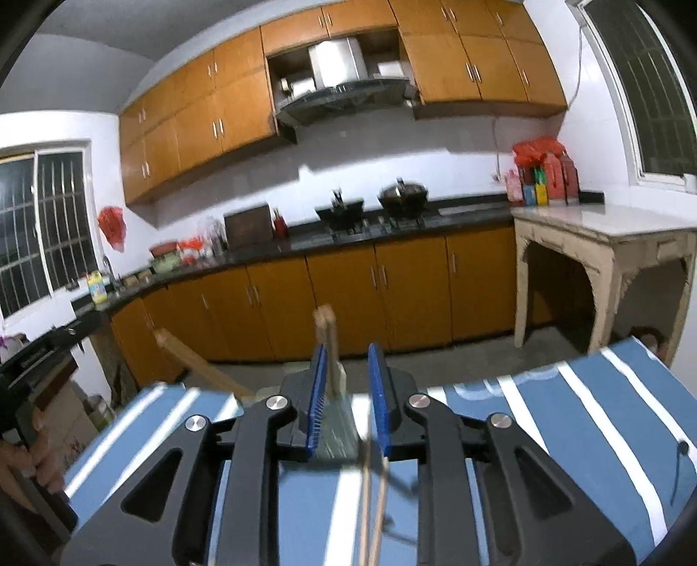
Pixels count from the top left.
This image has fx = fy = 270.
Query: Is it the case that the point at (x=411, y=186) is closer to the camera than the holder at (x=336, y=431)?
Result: no
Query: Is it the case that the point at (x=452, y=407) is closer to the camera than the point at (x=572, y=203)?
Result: yes
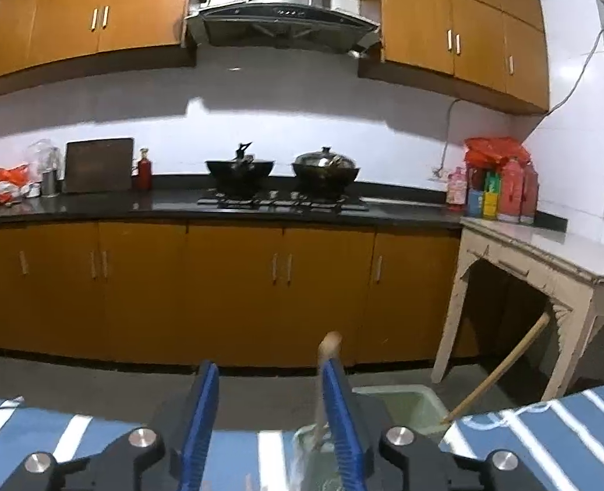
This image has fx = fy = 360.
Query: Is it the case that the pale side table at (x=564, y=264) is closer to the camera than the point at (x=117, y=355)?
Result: yes
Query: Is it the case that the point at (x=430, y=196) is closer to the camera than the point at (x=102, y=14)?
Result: no
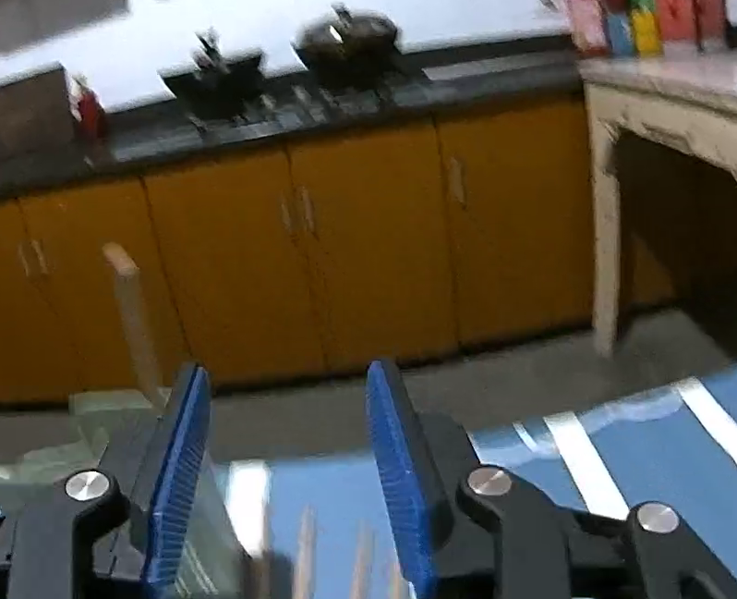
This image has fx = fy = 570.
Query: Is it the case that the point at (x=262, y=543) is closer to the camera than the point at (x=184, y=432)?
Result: no
